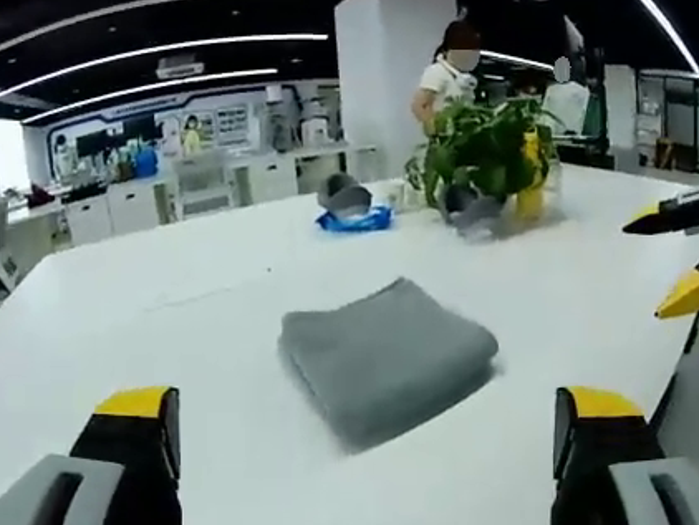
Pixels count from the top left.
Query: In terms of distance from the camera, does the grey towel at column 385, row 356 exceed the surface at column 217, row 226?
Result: No.
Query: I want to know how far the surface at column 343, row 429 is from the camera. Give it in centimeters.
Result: Around 28.5 centimeters.
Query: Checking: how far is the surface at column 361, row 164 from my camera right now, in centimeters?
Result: Around 336.4 centimeters.
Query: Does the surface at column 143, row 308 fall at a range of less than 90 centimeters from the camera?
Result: Yes.
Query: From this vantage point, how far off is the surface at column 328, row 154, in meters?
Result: Around 3.058 meters.
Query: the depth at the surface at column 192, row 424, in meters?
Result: Around 0.293 meters.
